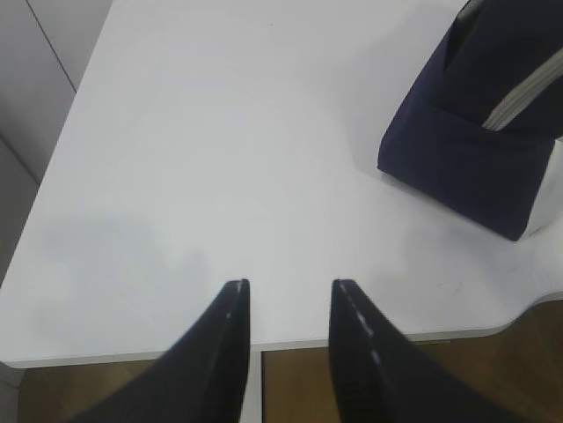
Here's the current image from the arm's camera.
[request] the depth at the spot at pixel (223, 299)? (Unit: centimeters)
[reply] 10.2
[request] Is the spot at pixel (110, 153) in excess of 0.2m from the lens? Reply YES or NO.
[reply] YES
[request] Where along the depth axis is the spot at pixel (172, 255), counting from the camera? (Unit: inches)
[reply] 14.7
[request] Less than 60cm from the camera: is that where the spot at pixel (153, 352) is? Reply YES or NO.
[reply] YES
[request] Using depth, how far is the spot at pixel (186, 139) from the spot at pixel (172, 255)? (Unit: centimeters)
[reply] 14.1
